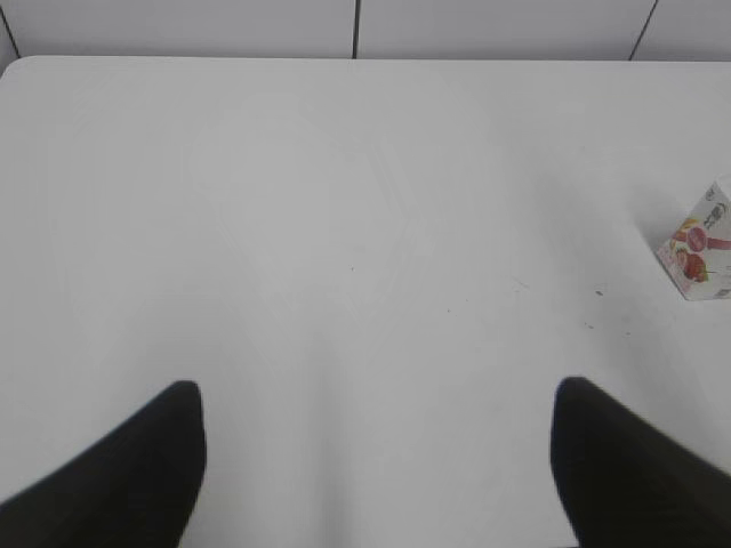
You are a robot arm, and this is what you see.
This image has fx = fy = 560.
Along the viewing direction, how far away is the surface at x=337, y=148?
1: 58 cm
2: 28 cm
1
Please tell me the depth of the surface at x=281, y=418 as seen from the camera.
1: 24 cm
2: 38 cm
2
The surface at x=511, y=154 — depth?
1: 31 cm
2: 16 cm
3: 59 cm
3
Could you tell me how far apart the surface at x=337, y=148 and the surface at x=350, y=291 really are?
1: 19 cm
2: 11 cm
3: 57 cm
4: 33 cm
1
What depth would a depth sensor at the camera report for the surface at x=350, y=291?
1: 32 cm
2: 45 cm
2
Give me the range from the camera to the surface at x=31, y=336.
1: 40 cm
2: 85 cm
1
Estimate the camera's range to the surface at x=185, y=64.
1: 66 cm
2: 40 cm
1
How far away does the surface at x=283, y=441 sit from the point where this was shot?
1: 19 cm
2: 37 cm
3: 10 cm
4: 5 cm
2
